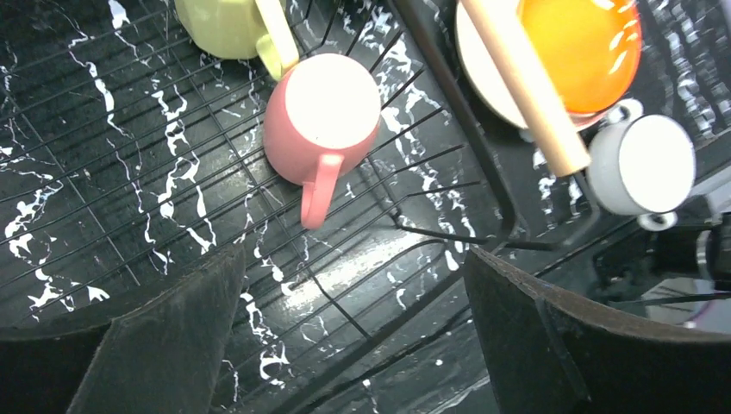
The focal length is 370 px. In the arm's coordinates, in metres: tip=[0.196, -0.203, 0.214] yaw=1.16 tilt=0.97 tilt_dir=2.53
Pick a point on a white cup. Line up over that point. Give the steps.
White cup: at (640, 172)
Going straight down, the gripper lands at: (293, 243)
Gap right in the image ≈ 0.354 m
Gap up in the image ≈ 0.074 m
Image right, in the arm's axes = (cos(yaw), sin(yaw)) = (cos(1.16), sin(1.16)) = (0.399, 0.917)
Image up, in the arm's axes = (-sin(yaw), cos(yaw)) = (-0.917, 0.399)
Move = gap right · image right + gap up · image up = 0.354 · (0.399, 0.917) + 0.074 · (-0.917, 0.399) = (0.073, 0.354) m
New position = tip + move = (0.196, -0.203) + (0.073, 0.354) = (0.269, 0.151) m
Length of the move = √(0.073² + 0.354²) = 0.361 m
Already lined up (within 0.02 m)? 0.361 ≥ 0.02, so no
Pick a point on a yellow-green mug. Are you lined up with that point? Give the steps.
Yellow-green mug: at (237, 29)
Going straight down, the gripper lands at: (293, 243)
Gap right in the image ≈ -0.051 m
Gap up in the image ≈ 0.152 m
Image right, in the arm's axes = (cos(yaw), sin(yaw)) = (cos(1.16), sin(1.16)) = (0.399, 0.917)
Image up, in the arm's axes = (-sin(yaw), cos(yaw)) = (-0.917, 0.399)
Move = gap right · image right + gap up · image up = -0.051 · (0.399, 0.917) + 0.152 · (-0.917, 0.399) = (-0.160, 0.014) m
New position = tip + move = (0.196, -0.203) + (-0.160, 0.014) = (0.036, -0.189) m
Length of the move = √((-0.160)² + 0.014²) = 0.161 m
Lined up (within 0.02 m)? 0.161 ≥ 0.02, so no
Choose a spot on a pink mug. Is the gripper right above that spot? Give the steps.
Pink mug: at (323, 107)
Going straight down, the gripper lands at: (293, 243)
Gap right in the image ≈ 0.001 m
Gap up in the image ≈ 0.082 m
Image right, in the arm's axes = (cos(yaw), sin(yaw)) = (cos(1.16), sin(1.16)) = (0.399, 0.917)
Image up, in the arm's axes = (-sin(yaw), cos(yaw)) = (-0.917, 0.399)
Move = gap right · image right + gap up · image up = 0.001 · (0.399, 0.917) + 0.082 · (-0.917, 0.399) = (-0.075, 0.034) m
New position = tip + move = (0.196, -0.203) + (-0.075, 0.034) = (0.121, -0.169) m
Length of the move = √((-0.075)² + 0.034²) = 0.082 m
Lined up (within 0.02 m)? 0.082 ≥ 0.02, so no
